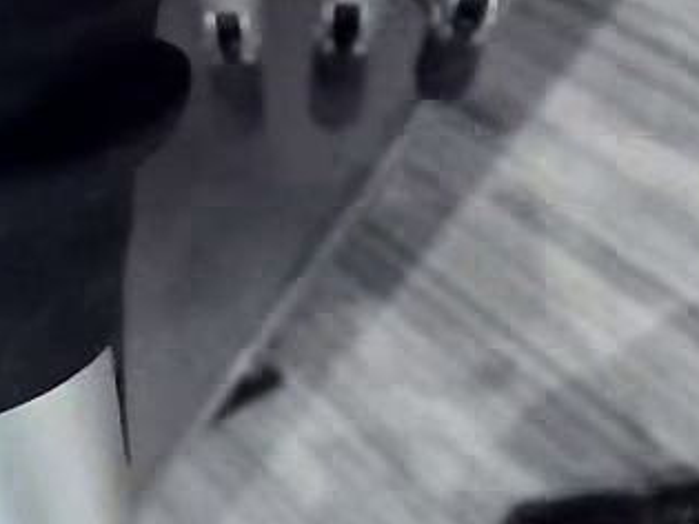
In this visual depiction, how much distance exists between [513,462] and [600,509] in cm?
7.2

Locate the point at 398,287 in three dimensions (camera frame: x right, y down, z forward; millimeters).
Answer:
(44, 22, 616)

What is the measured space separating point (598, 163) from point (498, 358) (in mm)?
182

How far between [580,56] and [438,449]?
0.356 m

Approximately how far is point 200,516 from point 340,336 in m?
0.265

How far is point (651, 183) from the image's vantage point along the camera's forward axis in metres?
0.524

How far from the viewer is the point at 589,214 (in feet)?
1.787

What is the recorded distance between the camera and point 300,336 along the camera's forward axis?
0.664 m

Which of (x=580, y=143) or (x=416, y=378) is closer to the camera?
(x=580, y=143)

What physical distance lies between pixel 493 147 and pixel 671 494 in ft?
0.995

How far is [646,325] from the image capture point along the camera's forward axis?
54.0 cm

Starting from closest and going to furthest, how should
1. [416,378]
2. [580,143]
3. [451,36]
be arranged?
[451,36]
[580,143]
[416,378]

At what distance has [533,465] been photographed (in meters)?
0.586

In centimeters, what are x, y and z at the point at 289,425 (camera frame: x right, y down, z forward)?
(-6.0, 15.9, 67.7)

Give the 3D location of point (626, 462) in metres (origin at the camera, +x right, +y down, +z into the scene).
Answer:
(0.218, 0.156, 0.560)

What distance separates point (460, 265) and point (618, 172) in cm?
14.8

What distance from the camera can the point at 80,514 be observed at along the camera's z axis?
0.073 metres

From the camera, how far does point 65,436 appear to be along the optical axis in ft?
0.228

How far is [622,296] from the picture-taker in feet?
1.782

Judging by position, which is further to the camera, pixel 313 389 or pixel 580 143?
pixel 313 389

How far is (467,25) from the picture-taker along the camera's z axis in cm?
15.3

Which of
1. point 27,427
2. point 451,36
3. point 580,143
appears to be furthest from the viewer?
point 580,143

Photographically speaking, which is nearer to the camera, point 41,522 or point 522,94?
point 41,522
